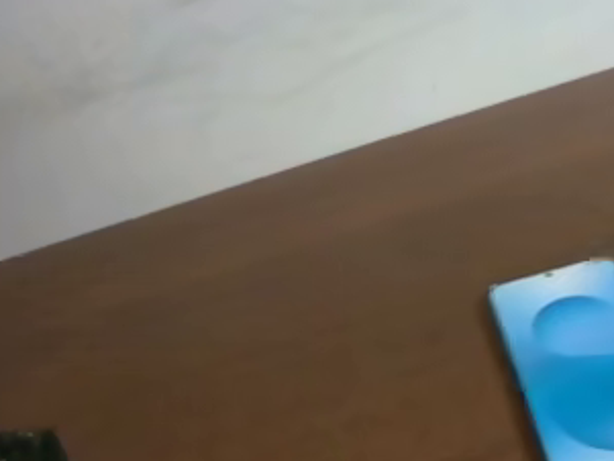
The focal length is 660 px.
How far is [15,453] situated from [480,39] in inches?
22.49

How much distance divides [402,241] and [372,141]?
0.191 metres

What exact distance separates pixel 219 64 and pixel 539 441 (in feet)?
1.406

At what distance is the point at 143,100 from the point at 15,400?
272mm

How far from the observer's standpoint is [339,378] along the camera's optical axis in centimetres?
36.3

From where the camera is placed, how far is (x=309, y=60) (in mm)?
589

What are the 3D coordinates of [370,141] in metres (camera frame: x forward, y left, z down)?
(0.628, -0.061, -0.084)

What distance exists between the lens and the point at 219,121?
0.613 metres

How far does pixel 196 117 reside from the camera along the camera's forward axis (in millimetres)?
610

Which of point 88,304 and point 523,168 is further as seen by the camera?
point 88,304

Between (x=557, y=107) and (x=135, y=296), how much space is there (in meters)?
0.387

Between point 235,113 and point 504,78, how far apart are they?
250 millimetres

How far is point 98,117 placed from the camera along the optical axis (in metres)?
0.607

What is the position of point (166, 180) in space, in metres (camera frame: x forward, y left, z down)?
(0.638, 0.128, -0.046)

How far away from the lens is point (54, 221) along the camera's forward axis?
65.2 centimetres

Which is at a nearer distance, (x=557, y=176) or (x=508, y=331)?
(x=508, y=331)

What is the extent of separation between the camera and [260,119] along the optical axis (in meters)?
0.613

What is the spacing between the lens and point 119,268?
0.570 m

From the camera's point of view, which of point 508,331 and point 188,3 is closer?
point 508,331

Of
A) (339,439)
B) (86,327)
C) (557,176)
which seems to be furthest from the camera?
(86,327)

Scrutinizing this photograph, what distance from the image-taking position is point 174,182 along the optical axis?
0.639m

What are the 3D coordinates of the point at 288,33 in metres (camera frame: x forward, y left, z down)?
(0.578, 0.014, -0.169)

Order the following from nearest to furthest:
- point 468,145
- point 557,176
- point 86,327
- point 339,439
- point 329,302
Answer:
1. point 339,439
2. point 329,302
3. point 557,176
4. point 86,327
5. point 468,145
